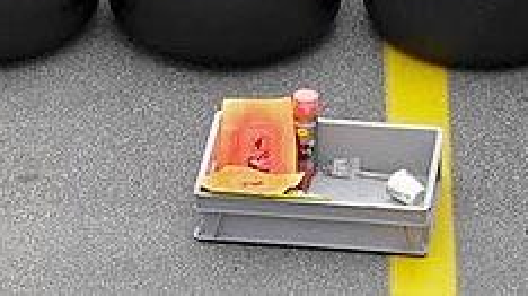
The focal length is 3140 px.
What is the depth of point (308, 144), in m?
8.750
